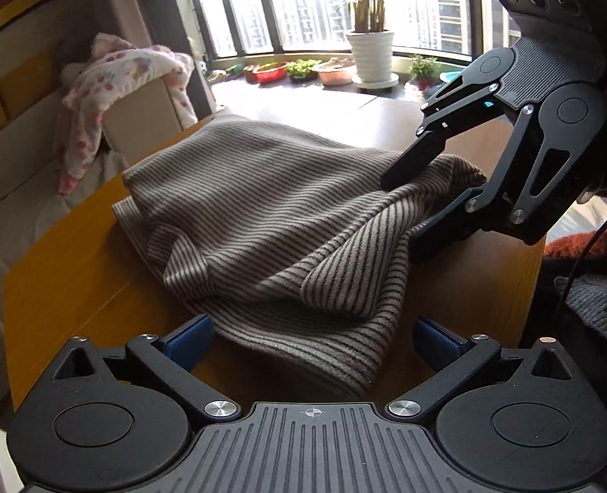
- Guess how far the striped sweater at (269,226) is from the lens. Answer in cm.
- approximately 20.4 centimeters
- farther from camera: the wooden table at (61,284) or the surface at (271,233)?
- the wooden table at (61,284)
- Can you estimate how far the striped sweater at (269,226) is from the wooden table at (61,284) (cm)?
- approximately 25.6 centimeters
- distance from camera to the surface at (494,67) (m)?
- approximately 0.153 meters
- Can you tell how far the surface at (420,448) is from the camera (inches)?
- approximately 1.8 inches
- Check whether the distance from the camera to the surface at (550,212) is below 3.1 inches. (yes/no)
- no
